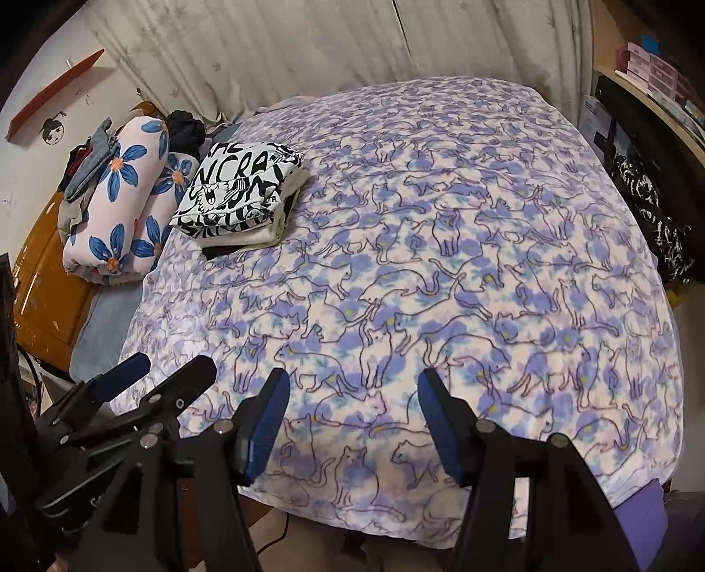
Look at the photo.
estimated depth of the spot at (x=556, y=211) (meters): 0.447
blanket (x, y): (x=441, y=264)
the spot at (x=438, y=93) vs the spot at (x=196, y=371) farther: spot at (x=438, y=93)
